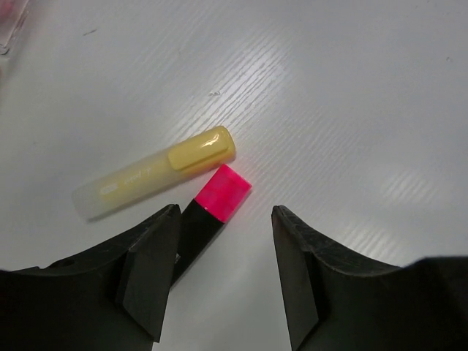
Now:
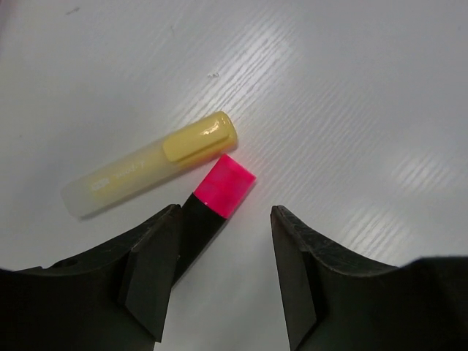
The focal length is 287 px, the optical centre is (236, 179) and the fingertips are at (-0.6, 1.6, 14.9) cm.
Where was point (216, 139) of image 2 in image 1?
[216, 150]
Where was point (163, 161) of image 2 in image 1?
[168, 170]
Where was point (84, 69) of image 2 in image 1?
[96, 85]
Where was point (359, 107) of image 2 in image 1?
[345, 124]
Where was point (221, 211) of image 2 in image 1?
[219, 216]
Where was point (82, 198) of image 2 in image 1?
[92, 201]
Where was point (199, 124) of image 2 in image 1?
[201, 136]
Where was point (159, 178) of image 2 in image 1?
[163, 185]
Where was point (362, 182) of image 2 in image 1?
[347, 192]
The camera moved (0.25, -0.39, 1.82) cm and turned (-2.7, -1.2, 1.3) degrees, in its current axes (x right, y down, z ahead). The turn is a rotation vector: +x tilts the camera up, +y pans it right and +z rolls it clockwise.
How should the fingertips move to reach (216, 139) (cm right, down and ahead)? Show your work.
Match in image 1: (216, 150)
Lens distortion: small
Corrected for the turn = (216, 150) rotated by (2.7, 1.2, -1.3) degrees = (221, 137)
Disparity in x = 221 - 216 = 5 px, too small to triangulate
Depth: about 17.3 cm
Right of the camera = (x - centre x) * depth / focal length = (216 - 236) * 17.3 / 287 = -1.2 cm
Down from the camera = (y - centre y) * depth / focal length = (139 - 179) * 17.3 / 287 = -2.4 cm
From the fingertips = (right, down, depth) - fingertips = (-1.2, -2.4, 17.3) - (-0.6, 1.6, 14.9) = (-0.6, -4.0, 2.4) cm
Is that point where the fingertips would close? no
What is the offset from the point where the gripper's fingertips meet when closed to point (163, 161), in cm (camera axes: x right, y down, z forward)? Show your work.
Match in image 1: (168, 170)
Lens distortion: small
Corrected for the turn = (168, 170) rotated by (2.7, 1.2, -1.3) degrees = (174, 158)
Disparity in x = 174 - 163 = 11 px
Pixels from centre = 174 - 236 = -62 px
Depth = (focal length * move right - pixels from centre * move ahead) / disparity = (287 * 0.25 - (-62) * 1.82) / 11 = (71.75 - (-112.84)) / 11 = 184.59 / 11 = 16.8 cm
Right of the camera = (x - centre x) * depth / focal length = (163 - 236) * 16.8 / 287 = -4.3 cm
Down from the camera = (y - centre y) * depth / focal length = (161 - 179) * 16.8 / 287 = -1.1 cm
From the fingertips = (right, down, depth) - fingertips = (-4.3, -1.1, 16.8) - (-0.6, 1.6, 14.9) = (-3.7, -2.7, 1.9) cm
Is that point where the fingertips would close? no
